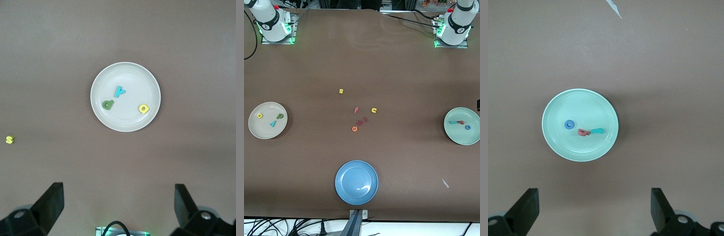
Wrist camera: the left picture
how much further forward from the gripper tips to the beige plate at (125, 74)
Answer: 39.5 cm forward.
